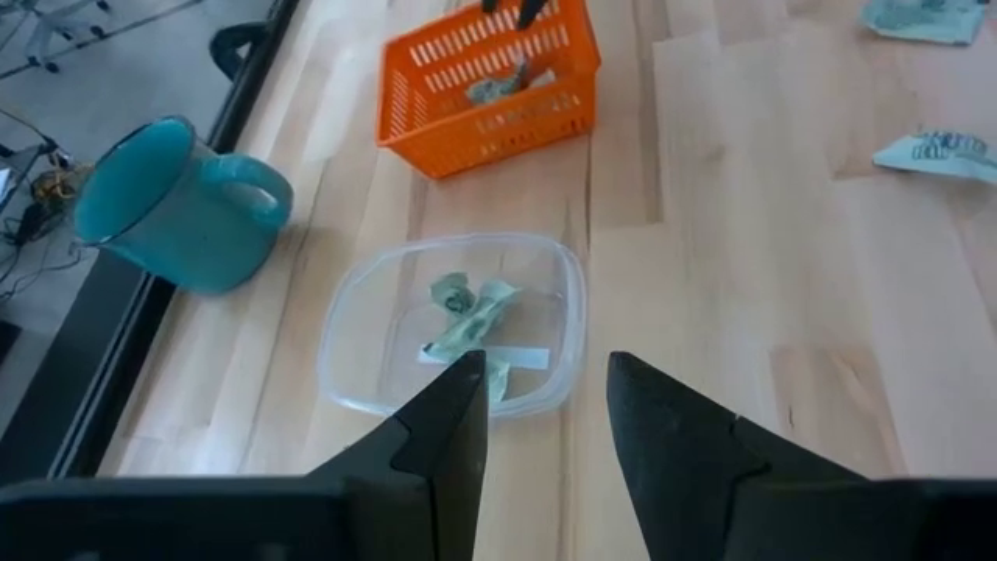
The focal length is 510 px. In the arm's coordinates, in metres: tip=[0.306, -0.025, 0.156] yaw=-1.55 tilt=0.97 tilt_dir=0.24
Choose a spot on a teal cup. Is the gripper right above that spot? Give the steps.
Teal cup: pixel (181, 208)
Where the gripper would land: (628, 503)
Offset right in the image ~ -0.261 m
Offset up in the image ~ 0.185 m
Image right, in the arm's axes = (cos(yaw), sin(yaw)) = (cos(-1.55), sin(-1.55)) = (0.021, -1.000)
Image up, in the arm's axes = (-sin(yaw), cos(yaw)) = (1.000, 0.021)
Move = offset right * image right + offset up * image up = -0.261 * (0.021, -1.000) + 0.185 * (1.000, 0.021) = (0.180, 0.265) m
New position = tip + move = (0.306, -0.025) + (0.180, 0.265) = (0.486, 0.240) m
Distance to move = sqrt(0.180**2 + 0.265**2) = 0.320 m
Lined up (within 0.02 m)? 0.320 >= 0.02, so no
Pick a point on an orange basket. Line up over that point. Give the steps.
Orange basket: pixel (447, 134)
Where the gripper would land: (628, 503)
Offset right in the image ~ -0.079 m
Offset up in the image ~ 0.218 m
Image right, in the arm's axes = (cos(yaw), sin(yaw)) = (cos(-1.55), sin(-1.55)) = (0.021, -1.000)
Image up, in the arm's axes = (-sin(yaw), cos(yaw)) = (1.000, 0.021)
Move = offset right * image right + offset up * image up = -0.079 * (0.021, -1.000) + 0.218 * (1.000, 0.021) = (0.216, 0.084) m
New position = tip + move = (0.306, -0.025) + (0.216, 0.084) = (0.522, 0.059) m
Distance to move = sqrt(0.216**2 + 0.084**2) = 0.232 m
Lined up to begin with (within 0.02 m)? 0.232 >= 0.02, so no
